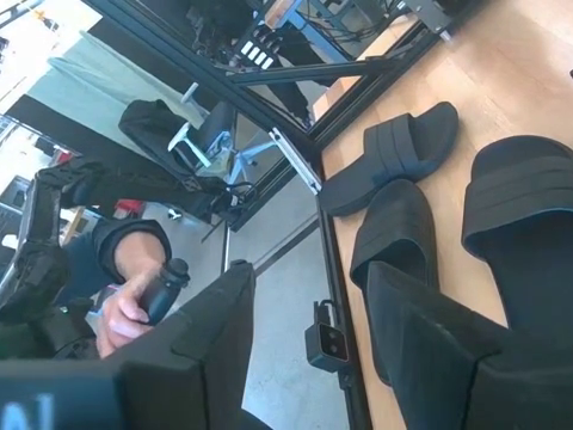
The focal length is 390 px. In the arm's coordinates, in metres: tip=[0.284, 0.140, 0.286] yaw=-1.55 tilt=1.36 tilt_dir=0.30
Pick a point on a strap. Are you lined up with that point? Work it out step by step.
Strap: at (548, 184)
Where the gripper would land if lowered straight down: right of the picture
Offset right in the picture ≈ 0.047 m (measured parallel to the ground, though from here the point appears left of the landing spot)
Offset up in the picture ≈ 0.193 m
Picture right, in the arm's axes = (cos(yaw), sin(yaw)) = (cos(-1.55), sin(-1.55)) = (0.021, -1.000)
Picture up, in the arm's axes = (-sin(yaw), cos(yaw)) = (1.000, 0.021)
Move = offset right · picture right + offset up · picture up = 0.047 · (0.021, -1.000) + 0.193 · (1.000, 0.021) = (0.194, -0.043) m
Target = tip + move = (0.284, 0.140) + (0.194, -0.043) = (0.478, 0.097) m
Length of the move = √(0.194² + (-0.043)²) = 0.199 m
Lined up (within 0.02 m)? 0.199 ≥ 0.02, so no
